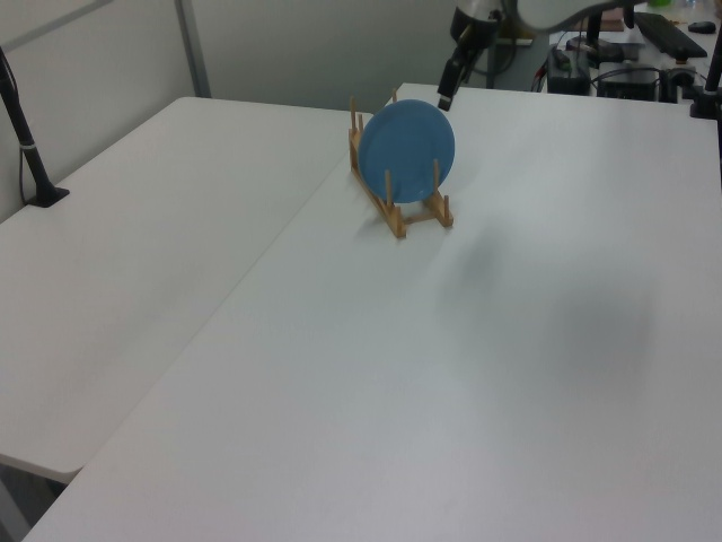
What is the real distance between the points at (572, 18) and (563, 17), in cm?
1.3
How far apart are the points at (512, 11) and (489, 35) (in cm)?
14.0
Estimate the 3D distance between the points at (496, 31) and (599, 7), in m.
0.215
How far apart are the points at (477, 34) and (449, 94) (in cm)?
10.1
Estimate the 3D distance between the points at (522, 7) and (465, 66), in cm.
21.4
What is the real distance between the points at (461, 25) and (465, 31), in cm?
1.0
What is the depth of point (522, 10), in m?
0.893
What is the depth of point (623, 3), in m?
0.859
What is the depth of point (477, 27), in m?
1.037
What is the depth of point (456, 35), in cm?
106.7
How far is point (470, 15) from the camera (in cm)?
102.0
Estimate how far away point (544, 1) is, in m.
0.872
